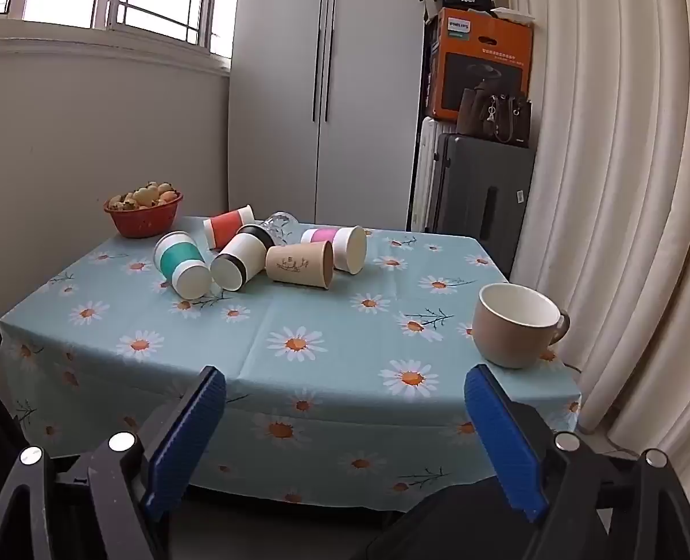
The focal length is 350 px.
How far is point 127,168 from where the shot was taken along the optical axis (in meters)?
1.006

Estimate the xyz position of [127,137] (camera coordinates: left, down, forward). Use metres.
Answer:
(0.737, -0.485, 0.961)

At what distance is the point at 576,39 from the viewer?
83.7 centimetres

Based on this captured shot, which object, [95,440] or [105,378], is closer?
[105,378]

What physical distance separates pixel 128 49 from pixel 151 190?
0.636m

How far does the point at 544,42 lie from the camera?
107.6 cm

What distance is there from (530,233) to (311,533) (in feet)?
4.290

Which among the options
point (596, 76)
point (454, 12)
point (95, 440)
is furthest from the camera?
point (454, 12)

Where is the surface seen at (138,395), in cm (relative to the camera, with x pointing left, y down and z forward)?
(24.3, 13.6, 34.8)

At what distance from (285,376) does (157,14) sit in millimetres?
1462

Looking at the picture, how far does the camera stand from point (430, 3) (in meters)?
1.285

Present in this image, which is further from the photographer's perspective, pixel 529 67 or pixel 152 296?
pixel 529 67

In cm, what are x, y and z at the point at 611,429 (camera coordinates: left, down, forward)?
(-73.4, 41.1, 69.9)

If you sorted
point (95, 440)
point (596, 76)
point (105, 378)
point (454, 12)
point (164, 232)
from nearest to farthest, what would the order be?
point (105, 378), point (95, 440), point (164, 232), point (596, 76), point (454, 12)

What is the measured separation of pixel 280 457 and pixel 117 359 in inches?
8.73

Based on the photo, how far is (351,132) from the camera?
1.721 meters

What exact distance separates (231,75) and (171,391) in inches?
71.12

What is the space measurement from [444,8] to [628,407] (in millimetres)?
1622

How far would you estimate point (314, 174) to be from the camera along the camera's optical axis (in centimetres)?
183.4

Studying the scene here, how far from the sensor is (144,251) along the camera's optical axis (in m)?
0.600

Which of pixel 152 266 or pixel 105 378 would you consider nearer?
pixel 105 378

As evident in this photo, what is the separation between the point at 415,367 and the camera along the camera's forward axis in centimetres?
36.7

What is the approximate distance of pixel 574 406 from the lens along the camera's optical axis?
322mm
